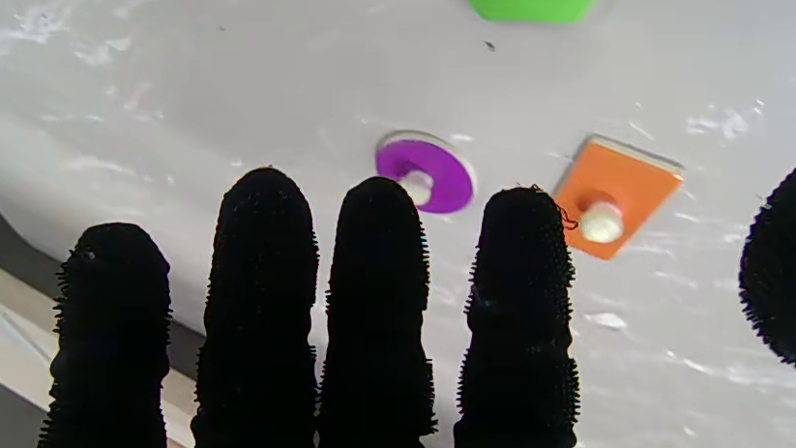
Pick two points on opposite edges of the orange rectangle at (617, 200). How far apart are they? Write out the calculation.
True size ≈ 3.3 cm
Edges: (566, 168), (647, 220)
Size in the image = √((647 − 566)² + (220 − 168)²) = 96 px
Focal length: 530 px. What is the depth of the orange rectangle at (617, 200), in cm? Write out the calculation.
Depth = focal length × true size ÷ size in the image = 530 × 3.3 ÷ 96 = 18.2 cm
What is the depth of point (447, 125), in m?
0.192
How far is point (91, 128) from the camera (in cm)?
31.2
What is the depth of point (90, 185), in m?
0.383
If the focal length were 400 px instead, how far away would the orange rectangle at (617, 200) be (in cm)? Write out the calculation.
Depth = focal length × true size ÷ size in the image = 400 × 3.3 ÷ 96 = 13.8 cm
